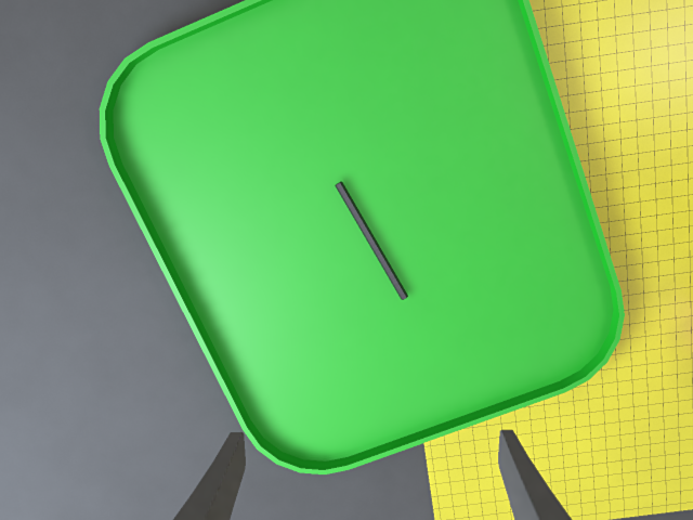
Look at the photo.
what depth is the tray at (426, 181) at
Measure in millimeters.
That's 345 millimeters.
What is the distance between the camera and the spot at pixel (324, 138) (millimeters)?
Depth: 343 millimeters.
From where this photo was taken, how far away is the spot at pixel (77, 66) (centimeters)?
Somewhere near 34.8 centimeters.
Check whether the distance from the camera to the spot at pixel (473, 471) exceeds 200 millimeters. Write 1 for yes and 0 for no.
1
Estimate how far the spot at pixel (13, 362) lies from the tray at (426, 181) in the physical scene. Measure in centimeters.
The distance is about 27.9 centimeters.
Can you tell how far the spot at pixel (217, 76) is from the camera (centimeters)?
Roughly 33.9 centimeters.
